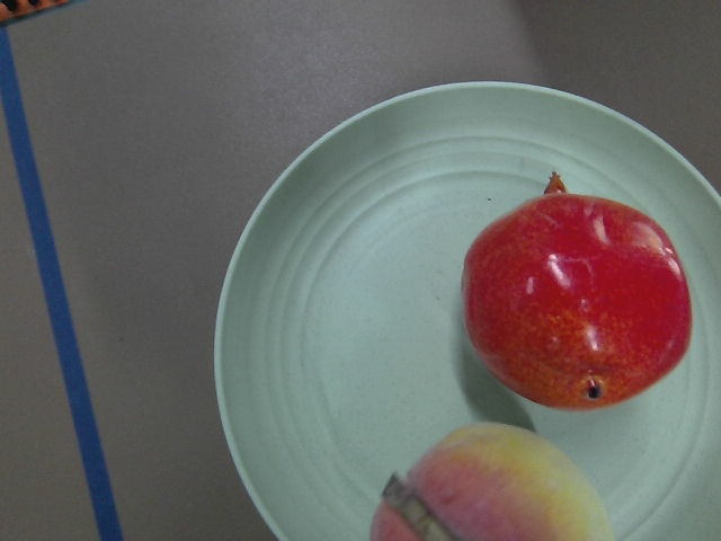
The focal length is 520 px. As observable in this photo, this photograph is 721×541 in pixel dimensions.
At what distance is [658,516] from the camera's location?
0.211 metres

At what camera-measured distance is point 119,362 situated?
0.792 ft

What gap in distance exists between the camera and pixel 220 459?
0.770 feet

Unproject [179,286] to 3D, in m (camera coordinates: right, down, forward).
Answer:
(-0.086, 0.009, 0.246)

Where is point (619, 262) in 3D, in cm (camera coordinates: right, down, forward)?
(7.9, -0.2, 15.9)

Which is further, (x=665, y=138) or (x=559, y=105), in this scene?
(x=665, y=138)

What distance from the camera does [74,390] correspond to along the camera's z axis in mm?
240

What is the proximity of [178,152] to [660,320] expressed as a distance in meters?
0.218

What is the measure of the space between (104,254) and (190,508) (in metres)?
0.125

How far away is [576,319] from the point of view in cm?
15.8

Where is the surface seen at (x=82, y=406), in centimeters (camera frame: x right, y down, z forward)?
(-12.8, 6.3, 23.9)

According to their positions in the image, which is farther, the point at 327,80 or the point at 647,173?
the point at 327,80

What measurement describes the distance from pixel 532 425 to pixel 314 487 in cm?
9.8

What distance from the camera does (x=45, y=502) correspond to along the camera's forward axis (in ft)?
0.767

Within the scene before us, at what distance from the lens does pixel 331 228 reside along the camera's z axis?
0.236m

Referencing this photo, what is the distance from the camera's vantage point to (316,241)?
0.235 meters

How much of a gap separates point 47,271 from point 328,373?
14.4cm

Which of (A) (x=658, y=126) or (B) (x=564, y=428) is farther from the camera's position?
(A) (x=658, y=126)

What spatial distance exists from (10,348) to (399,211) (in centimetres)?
19.4

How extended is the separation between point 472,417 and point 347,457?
5.7cm

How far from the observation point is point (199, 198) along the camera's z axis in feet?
0.826
